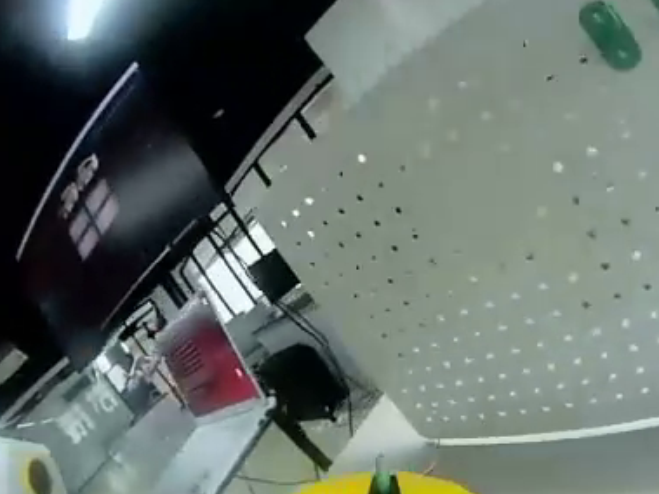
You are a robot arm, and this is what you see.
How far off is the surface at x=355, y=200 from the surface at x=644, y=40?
25.7 cm or so.

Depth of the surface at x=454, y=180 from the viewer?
It's about 25.2 cm away.

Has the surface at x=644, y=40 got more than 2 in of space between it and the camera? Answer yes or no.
yes

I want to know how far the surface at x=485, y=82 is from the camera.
20.6 cm from the camera.

